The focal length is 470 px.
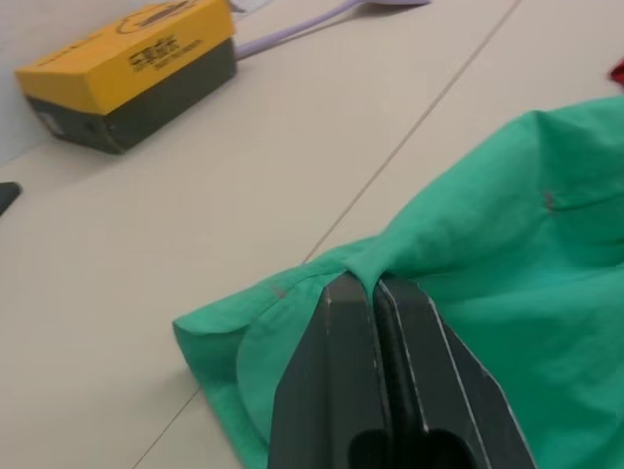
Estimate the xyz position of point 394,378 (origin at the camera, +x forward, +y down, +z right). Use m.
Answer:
(0.065, 0.020, 0.012)

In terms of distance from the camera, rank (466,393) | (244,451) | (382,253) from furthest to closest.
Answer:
(244,451), (382,253), (466,393)

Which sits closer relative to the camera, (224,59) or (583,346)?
(583,346)

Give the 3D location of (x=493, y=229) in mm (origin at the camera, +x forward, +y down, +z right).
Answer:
(111, -1, 43)

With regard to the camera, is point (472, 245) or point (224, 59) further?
point (224, 59)

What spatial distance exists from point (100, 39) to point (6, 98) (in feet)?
0.38

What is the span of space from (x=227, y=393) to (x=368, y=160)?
0.23 m

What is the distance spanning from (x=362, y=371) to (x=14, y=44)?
22.07 inches

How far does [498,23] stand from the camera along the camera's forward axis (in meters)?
0.53

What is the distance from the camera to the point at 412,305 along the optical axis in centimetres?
7.5

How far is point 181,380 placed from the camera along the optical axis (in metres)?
0.24

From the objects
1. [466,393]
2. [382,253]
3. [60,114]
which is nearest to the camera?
[466,393]

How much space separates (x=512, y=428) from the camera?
0.06m

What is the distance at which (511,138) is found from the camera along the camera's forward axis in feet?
0.40

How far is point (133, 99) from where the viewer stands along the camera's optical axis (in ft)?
1.46

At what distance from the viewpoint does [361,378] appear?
0.201ft

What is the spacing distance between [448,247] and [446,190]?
0.55 inches

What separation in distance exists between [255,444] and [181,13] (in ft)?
1.41

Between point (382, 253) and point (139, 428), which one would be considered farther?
point (139, 428)

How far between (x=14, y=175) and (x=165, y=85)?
0.674 feet

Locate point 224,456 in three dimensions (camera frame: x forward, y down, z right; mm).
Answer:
(207, 101, -40)

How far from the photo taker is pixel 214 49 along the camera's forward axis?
50.1cm

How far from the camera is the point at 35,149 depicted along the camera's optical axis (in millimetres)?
550
